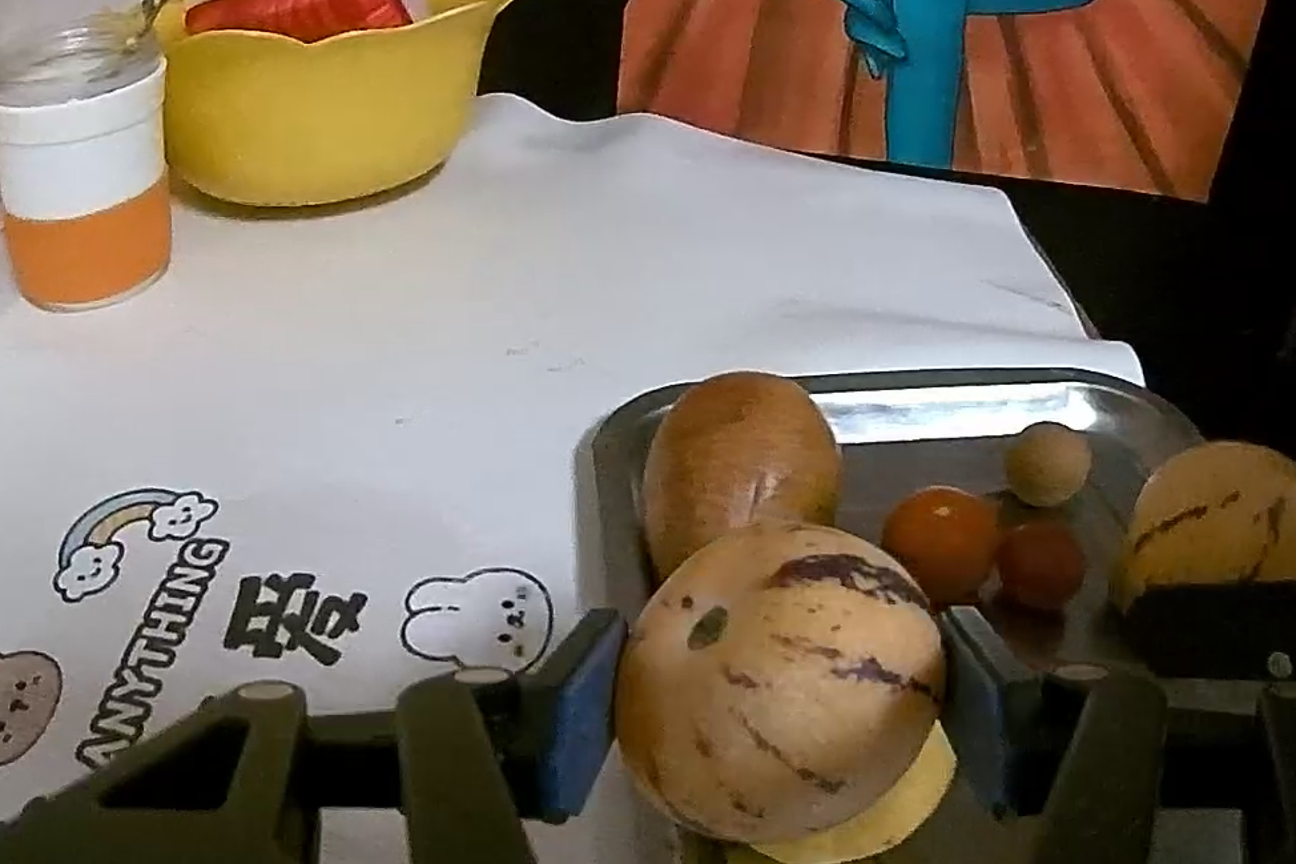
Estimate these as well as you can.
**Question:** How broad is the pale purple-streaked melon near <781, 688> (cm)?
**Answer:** 4.5 cm

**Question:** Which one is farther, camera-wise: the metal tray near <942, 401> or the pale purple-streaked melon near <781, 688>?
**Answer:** The metal tray.

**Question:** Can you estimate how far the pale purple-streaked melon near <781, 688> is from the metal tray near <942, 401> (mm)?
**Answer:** I'd say 221 mm.

